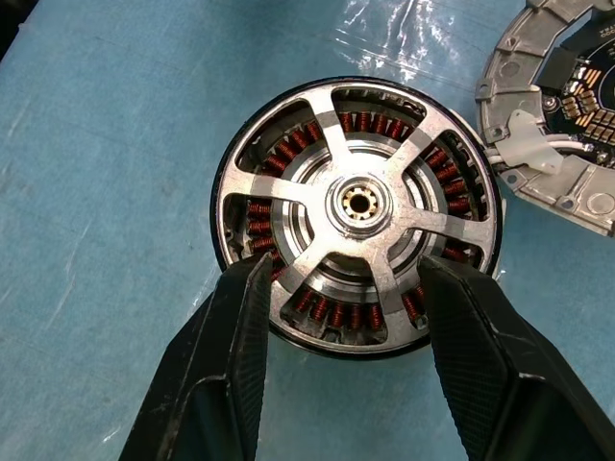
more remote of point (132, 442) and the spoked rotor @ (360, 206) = spoked rotor @ (360, 206)
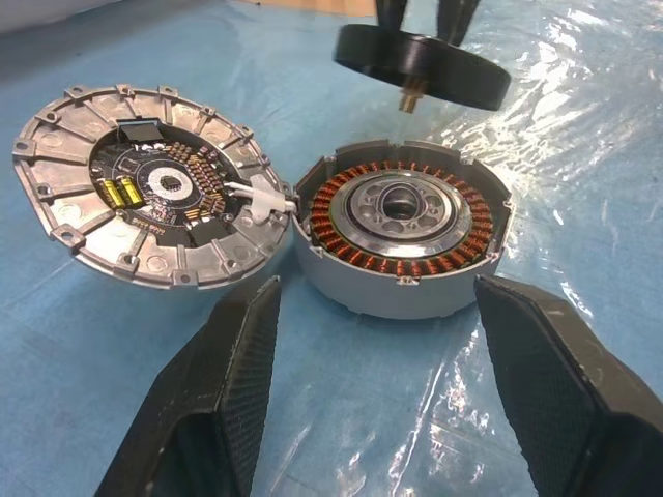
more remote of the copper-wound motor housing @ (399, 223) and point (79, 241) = copper-wound motor housing @ (399, 223)
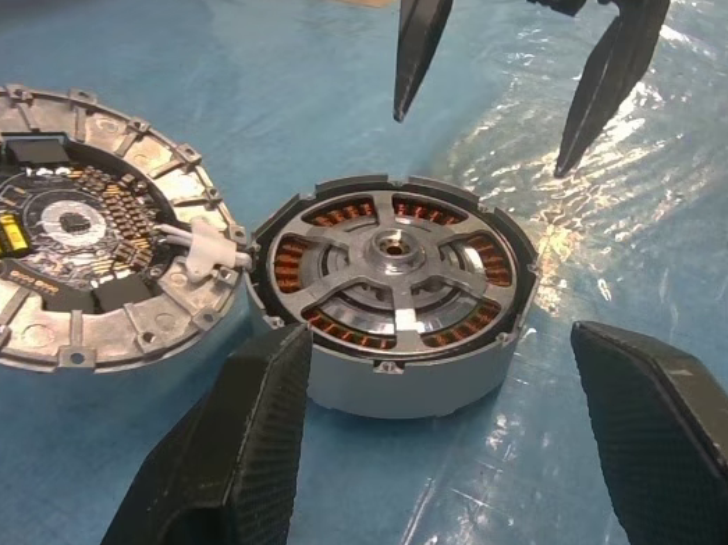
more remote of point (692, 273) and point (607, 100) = point (692, 273)
